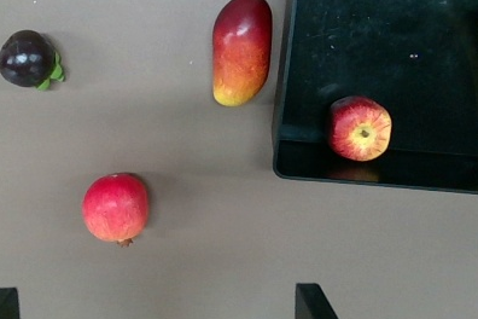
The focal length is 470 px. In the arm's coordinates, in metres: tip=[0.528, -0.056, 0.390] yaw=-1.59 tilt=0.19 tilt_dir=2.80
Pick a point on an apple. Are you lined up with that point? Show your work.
Apple: at (359, 120)
Going straight down, the gripper lands at: (200, 82)
Error right in the picture ≈ 0.169 m
Error up in the picture ≈ -0.030 m
Picture right, in the arm's axes = (cos(yaw), sin(yaw)) = (cos(-1.59), sin(-1.59)) = (-0.019, -1.000)
Picture up, in the arm's axes = (-sin(yaw), cos(yaw)) = (1.000, -0.019)
Move = error right × picture right + error up × picture up = 0.169 × (-0.019, -1.000) + (-0.030) × (1.000, -0.019) = (-0.033, -0.168) m
New position = tip + move = (0.528, -0.056) + (-0.033, -0.168) = (0.495, -0.224) m
Length of the move = √((-0.033)² + (-0.168)²) = 0.171 m
Lined up (within 0.02 m)? 0.171 ≥ 0.02, so no
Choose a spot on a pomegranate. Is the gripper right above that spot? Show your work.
Pomegranate: at (115, 209)
Going straight down, the gripper lands at: (200, 82)
Error right in the picture ≈ -0.095 m
Error up in the picture ≈ -0.133 m
Picture right, in the arm's axes = (cos(yaw), sin(yaw)) = (cos(-1.59), sin(-1.59)) = (-0.019, -1.000)
Picture up, in the arm's axes = (-sin(yaw), cos(yaw)) = (1.000, -0.019)
Move = error right × picture right + error up × picture up = -0.095 × (-0.019, -1.000) + (-0.133) × (1.000, -0.019) = (-0.131, 0.098) m
New position = tip + move = (0.528, -0.056) + (-0.131, 0.098) = (0.397, 0.042) m
Length of the move = √((-0.131)² + 0.098²) = 0.164 m
Lined up (within 0.02 m)? 0.164 ≥ 0.02, so no
